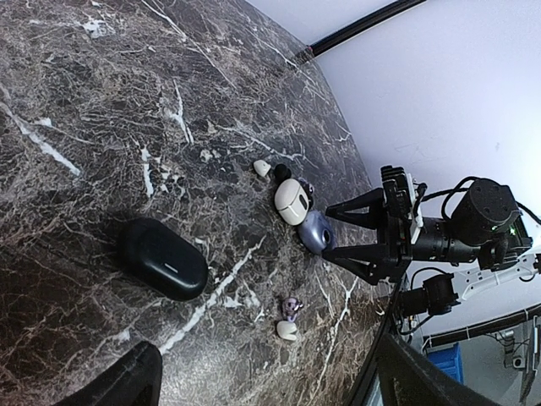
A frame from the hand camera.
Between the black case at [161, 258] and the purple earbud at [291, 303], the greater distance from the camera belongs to the purple earbud.
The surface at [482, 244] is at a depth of 29.2 cm.
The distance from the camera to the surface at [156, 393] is 8.3 cm.
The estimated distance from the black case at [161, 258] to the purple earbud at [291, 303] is 16.2 cm.
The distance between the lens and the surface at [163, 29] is 26.3 cm.
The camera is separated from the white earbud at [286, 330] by 25.0 cm.
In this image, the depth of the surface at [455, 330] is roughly 72.5 cm.
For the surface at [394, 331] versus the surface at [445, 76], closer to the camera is the surface at [394, 331].
